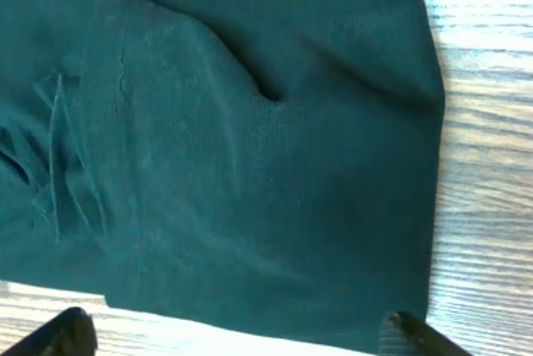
Along the gripper's pointing direction, the T-shirt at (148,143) lies ahead of the fingertips by 13.2 cm.
Centering the tool tip on the T-shirt calls for a sideways translation of 4.2 cm left.
